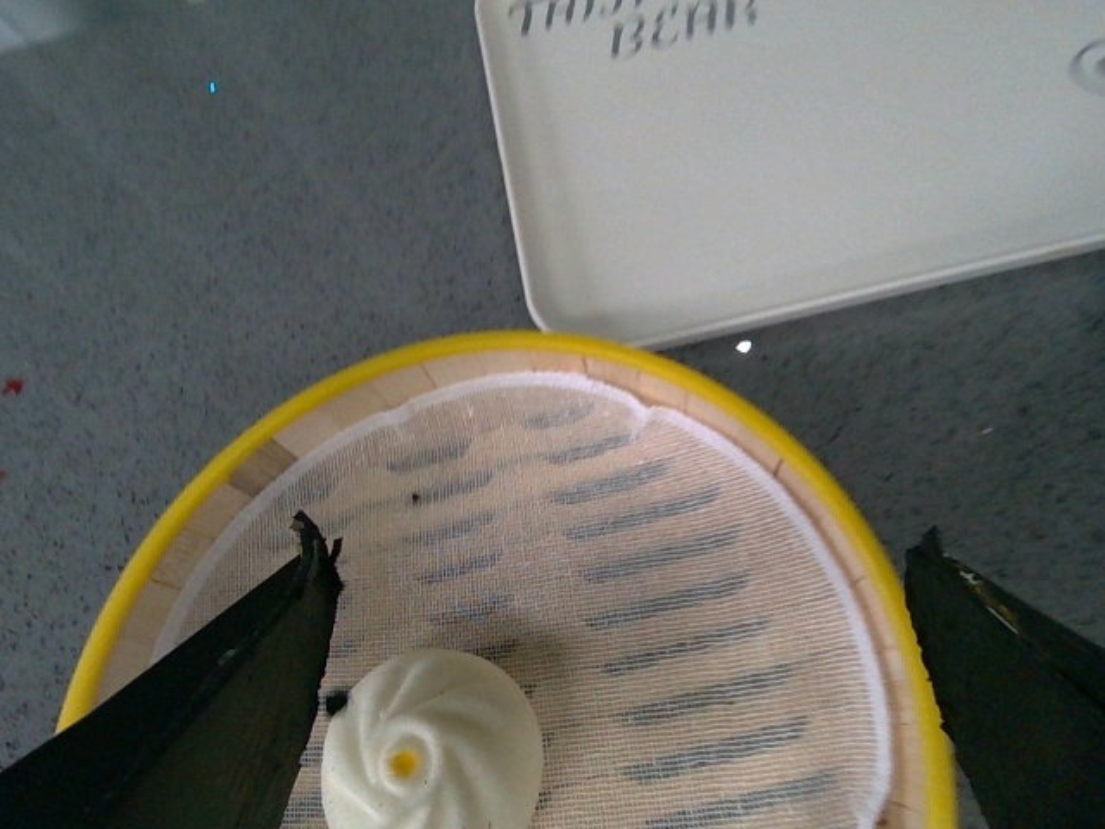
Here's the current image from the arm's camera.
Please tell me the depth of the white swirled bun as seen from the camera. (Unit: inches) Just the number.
6.4
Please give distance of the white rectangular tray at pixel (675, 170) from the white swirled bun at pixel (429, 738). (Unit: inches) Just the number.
10.2
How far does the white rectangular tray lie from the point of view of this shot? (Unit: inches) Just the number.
12.4
